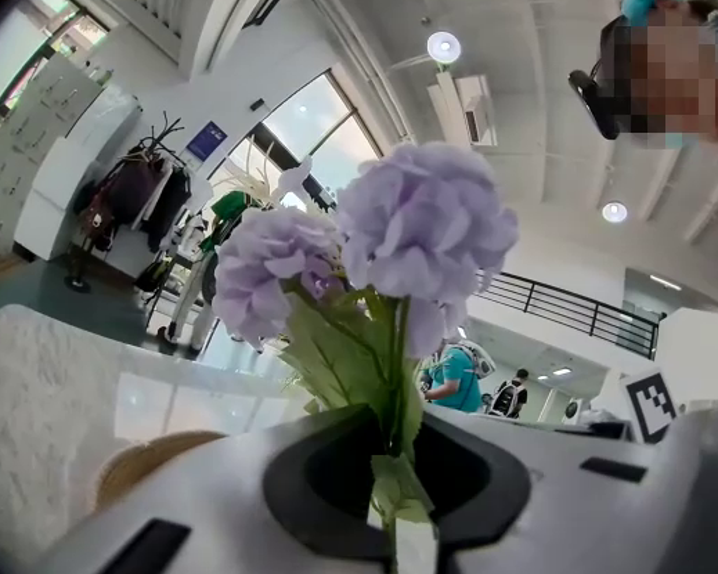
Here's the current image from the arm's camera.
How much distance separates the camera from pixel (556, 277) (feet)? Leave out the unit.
11.9

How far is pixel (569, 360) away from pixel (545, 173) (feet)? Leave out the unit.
15.1

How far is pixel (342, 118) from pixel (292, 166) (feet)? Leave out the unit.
4.9

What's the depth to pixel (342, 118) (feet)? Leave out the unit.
11.4

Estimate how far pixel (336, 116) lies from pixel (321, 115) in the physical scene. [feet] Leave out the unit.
1.1

